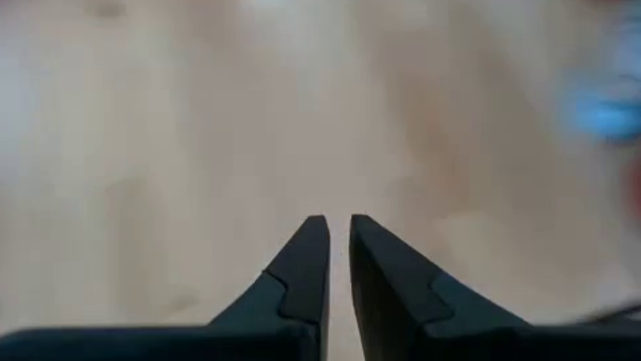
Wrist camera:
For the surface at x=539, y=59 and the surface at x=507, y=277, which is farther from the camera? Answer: The surface at x=539, y=59
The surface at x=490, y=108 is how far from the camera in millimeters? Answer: Approx. 426 millimeters
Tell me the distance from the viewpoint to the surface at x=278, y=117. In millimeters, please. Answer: Approx. 422 millimeters
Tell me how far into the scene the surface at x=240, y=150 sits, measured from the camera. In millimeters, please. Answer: Approx. 409 millimeters
